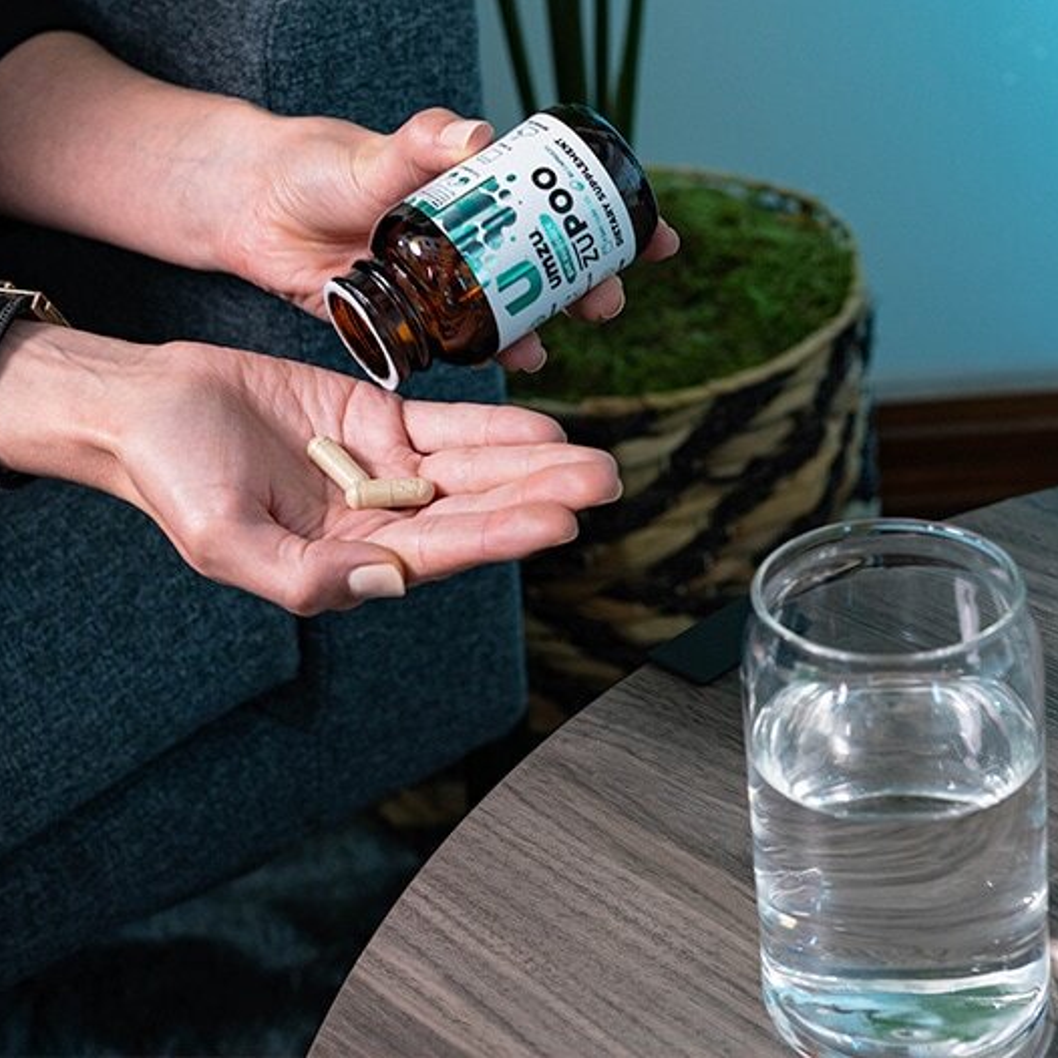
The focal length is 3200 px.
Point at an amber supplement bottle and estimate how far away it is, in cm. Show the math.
Pixel: (495, 248)
Opposite edges: (346, 344), (632, 151)
Size in pixels = sqrt((632 - 346)**2 + (344 - 151)**2) = 345 px
Actual size ~ 11.4 cm
Depth = focal length * actual size / size in pixels = 3200 * 11.4 / 345 = 105.7 cm
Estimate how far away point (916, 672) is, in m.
0.873
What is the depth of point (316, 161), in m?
1.175
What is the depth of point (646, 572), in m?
1.460
